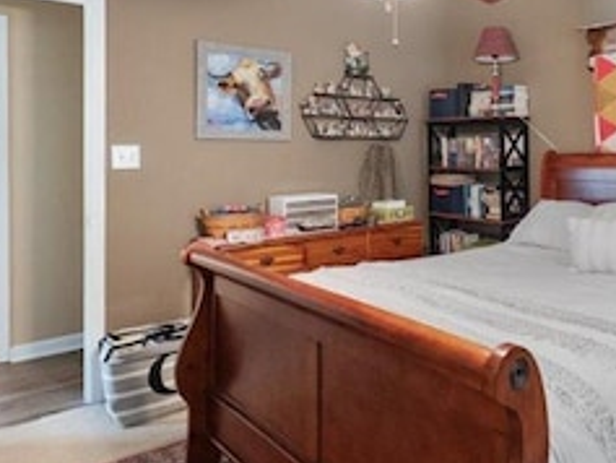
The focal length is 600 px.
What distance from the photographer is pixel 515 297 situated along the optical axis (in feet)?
7.18

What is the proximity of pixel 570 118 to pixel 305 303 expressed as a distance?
2.62 metres

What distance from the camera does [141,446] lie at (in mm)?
3216

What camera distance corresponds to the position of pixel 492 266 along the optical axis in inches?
111

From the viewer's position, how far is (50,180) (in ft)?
15.7

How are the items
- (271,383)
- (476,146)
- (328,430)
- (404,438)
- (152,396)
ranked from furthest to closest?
1. (476,146)
2. (152,396)
3. (271,383)
4. (328,430)
5. (404,438)

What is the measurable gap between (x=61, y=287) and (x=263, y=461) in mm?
3063

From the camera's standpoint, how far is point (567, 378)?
1.41 m

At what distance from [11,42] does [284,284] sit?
11.4 ft

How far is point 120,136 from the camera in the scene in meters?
3.71

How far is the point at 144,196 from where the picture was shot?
3824 millimetres

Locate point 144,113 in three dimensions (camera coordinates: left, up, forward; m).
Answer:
(0.84, 0.70, 3.75)

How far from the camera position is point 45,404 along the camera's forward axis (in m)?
3.90

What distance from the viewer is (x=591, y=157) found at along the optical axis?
3370 mm

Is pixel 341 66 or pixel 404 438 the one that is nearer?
pixel 404 438

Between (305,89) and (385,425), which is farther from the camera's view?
(305,89)

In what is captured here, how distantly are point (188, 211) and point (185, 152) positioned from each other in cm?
36

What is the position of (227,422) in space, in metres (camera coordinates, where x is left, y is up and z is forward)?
(0.23, -0.68, 2.50)

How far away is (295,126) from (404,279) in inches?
75.3

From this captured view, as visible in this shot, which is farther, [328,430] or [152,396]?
[152,396]

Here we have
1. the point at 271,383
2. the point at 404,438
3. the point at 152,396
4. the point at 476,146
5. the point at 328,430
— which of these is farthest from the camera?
the point at 476,146

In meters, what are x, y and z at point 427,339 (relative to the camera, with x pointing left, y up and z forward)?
(-0.26, -0.22, 1.27)

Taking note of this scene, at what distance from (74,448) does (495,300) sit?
2.11 meters
